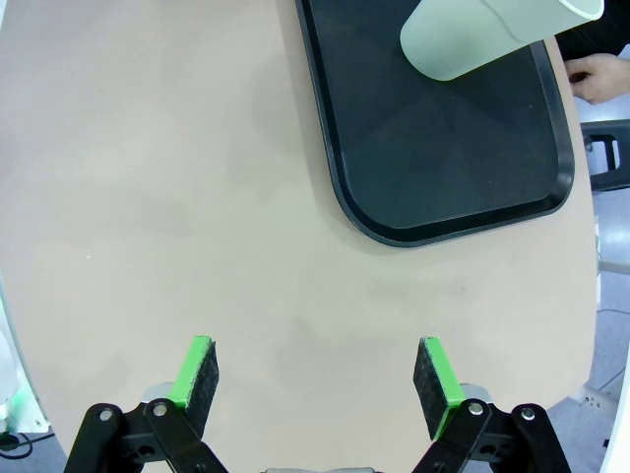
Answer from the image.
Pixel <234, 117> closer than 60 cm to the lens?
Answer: yes
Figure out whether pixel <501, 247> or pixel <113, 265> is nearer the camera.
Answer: pixel <113, 265>
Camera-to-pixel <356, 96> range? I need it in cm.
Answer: 26.2 cm
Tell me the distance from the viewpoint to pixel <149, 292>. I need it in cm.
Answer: 24.8 cm
